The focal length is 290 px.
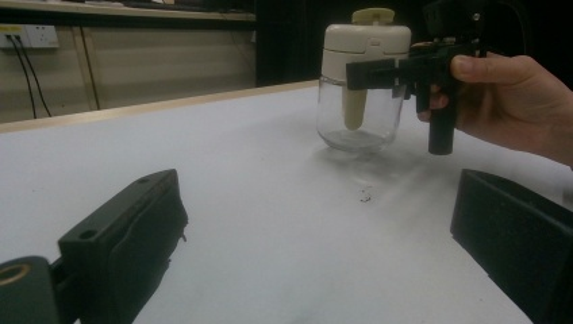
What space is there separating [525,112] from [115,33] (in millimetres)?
1482

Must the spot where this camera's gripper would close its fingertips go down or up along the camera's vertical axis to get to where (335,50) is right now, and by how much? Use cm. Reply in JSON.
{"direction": "up", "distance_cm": 10.9}

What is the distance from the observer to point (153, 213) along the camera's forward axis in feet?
0.246

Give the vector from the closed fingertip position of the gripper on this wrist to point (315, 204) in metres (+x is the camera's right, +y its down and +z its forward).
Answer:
(0.016, 0.029, 0.143)

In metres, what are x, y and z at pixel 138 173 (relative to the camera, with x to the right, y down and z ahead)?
(-0.137, 0.010, 0.270)

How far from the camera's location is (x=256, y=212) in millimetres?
239

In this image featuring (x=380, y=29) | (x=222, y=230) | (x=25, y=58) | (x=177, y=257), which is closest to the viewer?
(x=177, y=257)

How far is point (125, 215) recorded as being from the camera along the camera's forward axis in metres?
0.065

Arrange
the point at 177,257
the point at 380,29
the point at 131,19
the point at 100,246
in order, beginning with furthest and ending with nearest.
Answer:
the point at 131,19 > the point at 380,29 > the point at 177,257 > the point at 100,246

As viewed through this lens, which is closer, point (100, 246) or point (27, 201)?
point (100, 246)

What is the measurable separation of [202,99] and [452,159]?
422 mm

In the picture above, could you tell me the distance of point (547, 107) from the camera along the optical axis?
24.1 centimetres

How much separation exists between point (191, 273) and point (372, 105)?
0.666 feet

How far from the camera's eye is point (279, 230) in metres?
0.223

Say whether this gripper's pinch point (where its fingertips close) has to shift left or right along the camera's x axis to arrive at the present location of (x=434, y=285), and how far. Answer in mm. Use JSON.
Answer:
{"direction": "right", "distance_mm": 87}

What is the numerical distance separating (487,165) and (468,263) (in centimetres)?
20.1

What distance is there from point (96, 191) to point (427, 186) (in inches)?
12.09

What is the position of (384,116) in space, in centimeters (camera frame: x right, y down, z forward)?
(9.2, -4.3, 27.7)

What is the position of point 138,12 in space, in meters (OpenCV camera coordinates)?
(-0.642, -0.650, 1.262)

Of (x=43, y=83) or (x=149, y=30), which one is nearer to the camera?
(x=43, y=83)

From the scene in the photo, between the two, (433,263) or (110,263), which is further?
(433,263)

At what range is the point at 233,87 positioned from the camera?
1850mm

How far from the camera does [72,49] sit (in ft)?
3.863

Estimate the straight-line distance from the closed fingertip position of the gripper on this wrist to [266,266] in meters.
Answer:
0.101

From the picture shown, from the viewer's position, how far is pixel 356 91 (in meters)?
0.262

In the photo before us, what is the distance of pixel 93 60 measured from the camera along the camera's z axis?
4.093 feet
